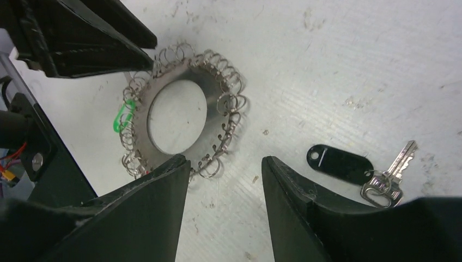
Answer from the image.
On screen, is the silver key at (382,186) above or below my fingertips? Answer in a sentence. The silver key at (382,186) appears below the fingertips in the photo.
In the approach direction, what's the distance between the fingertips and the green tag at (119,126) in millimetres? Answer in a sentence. That'd be 122 mm.
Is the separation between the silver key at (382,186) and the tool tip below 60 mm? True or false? False.
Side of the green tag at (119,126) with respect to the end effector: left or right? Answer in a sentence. It's left for the green tag at (119,126).
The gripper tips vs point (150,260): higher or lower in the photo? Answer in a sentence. In the photo, the gripper tips appear higher than point (150,260).
